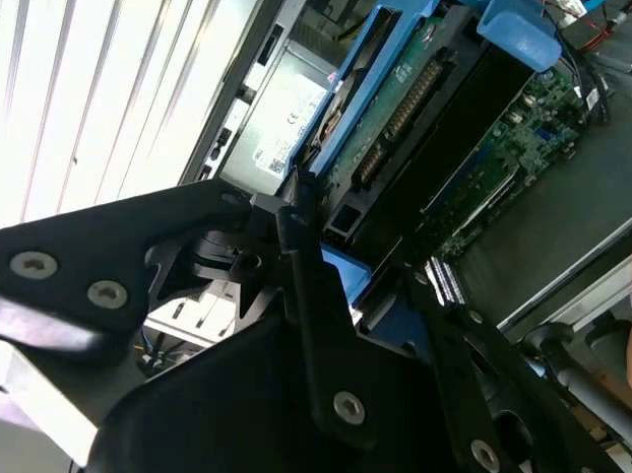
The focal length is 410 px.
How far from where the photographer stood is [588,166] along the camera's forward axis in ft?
1.363

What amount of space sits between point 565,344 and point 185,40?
710 mm

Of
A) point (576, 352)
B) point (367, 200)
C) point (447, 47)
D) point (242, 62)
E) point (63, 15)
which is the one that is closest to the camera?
point (447, 47)

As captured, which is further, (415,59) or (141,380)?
(415,59)

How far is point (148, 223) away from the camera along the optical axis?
0.284 feet

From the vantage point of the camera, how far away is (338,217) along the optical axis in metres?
0.127

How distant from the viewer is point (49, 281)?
6.4 centimetres

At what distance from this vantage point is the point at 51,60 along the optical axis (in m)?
0.416

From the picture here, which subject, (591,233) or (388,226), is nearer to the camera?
(388,226)

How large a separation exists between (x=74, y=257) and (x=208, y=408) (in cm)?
3.6

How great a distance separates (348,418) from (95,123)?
0.496 m

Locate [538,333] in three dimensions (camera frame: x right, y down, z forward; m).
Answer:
(0.362, 0.158, 0.657)

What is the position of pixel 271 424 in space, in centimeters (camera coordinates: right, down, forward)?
(-0.7, 3.0, 6.4)

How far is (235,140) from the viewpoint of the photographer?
299 mm

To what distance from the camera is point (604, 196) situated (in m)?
0.378

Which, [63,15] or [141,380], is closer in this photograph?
[141,380]

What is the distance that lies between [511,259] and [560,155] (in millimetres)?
130

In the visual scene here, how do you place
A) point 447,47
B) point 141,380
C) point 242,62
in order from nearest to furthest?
point 141,380
point 447,47
point 242,62

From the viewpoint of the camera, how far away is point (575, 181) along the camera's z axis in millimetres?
423

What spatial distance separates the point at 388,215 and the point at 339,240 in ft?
0.057

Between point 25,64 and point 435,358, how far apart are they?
51.4cm

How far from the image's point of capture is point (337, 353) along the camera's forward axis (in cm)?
7.4

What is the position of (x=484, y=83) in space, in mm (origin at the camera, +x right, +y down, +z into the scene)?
(44, -40, 105)
